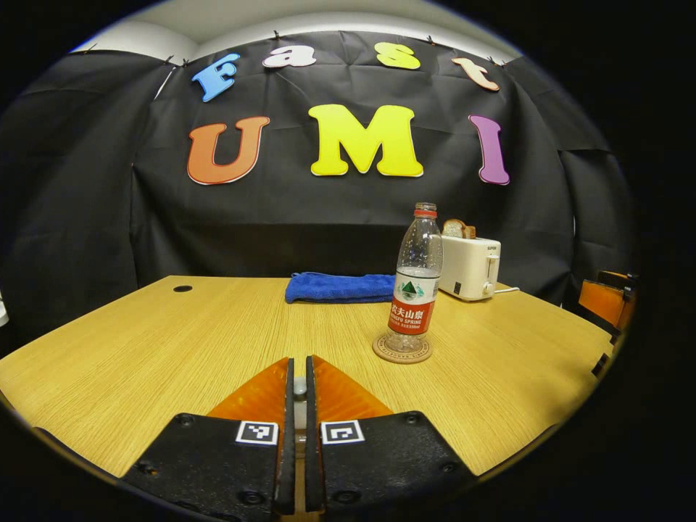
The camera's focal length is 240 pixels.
which one closer to camera, the round coaster near [380, 352] or the folded blue towel near [341, 286]?
Answer:
round coaster
Can you tell if the wooden table near [167, 341] is more than 20 centimetres away from the camera?
Answer:
Yes
camera to the surface at [164, 421] distance pls
(Unit: centimetres) Just the number.
Answer:
10.5
